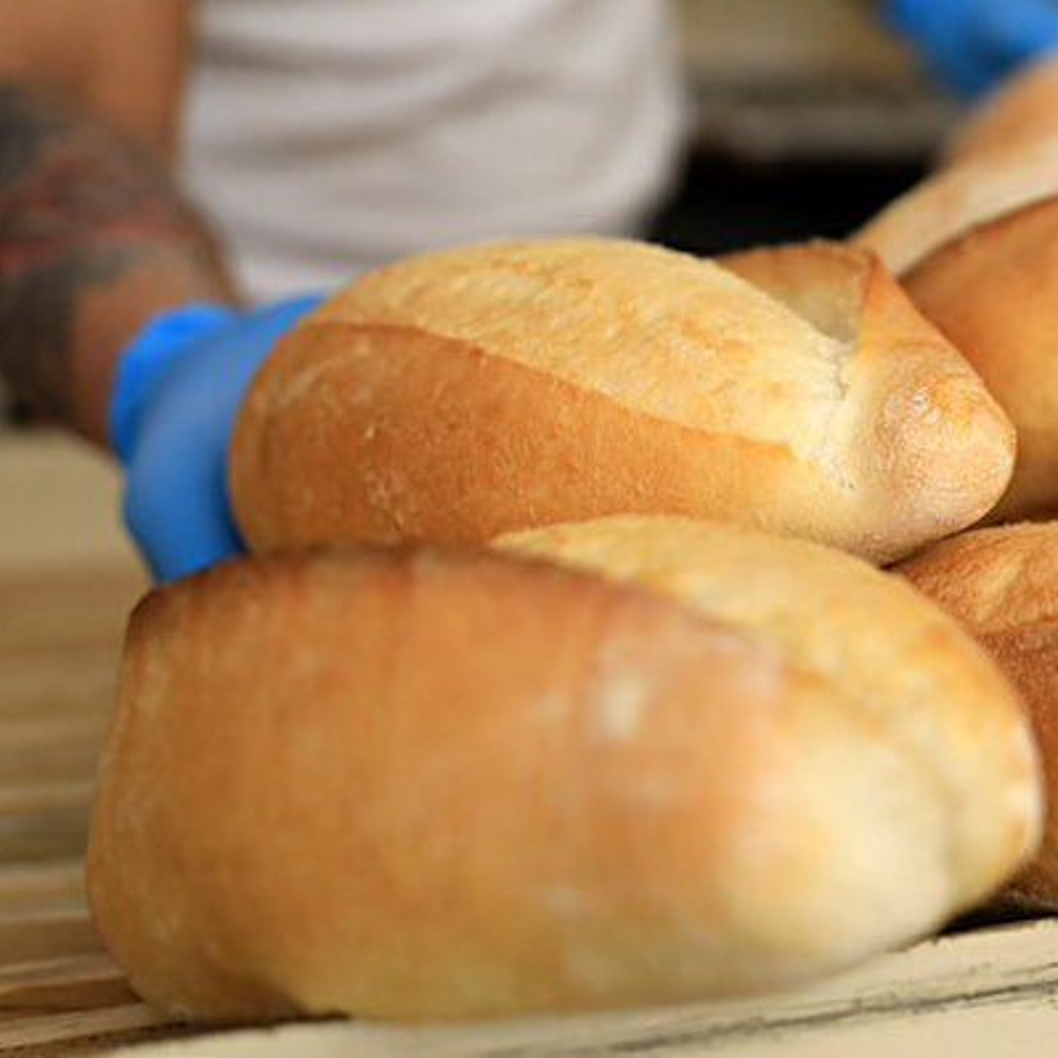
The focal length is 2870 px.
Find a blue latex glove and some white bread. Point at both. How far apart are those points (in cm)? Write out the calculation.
Blue latex glove: at (186, 425), depth ≈ 83.9 cm
White bread: at (542, 772), depth ≈ 52.6 cm
Offset across the image ≈ 16.2 cm
Depth offset = 83.9 − 52.6 = 31.3 cm
Total distance = √(offset across the image² + depth offset²) = √(16.2² + 31.3²) = 35.2 cm
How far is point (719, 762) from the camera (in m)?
0.517
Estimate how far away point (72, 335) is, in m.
1.085
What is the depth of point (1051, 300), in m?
0.708
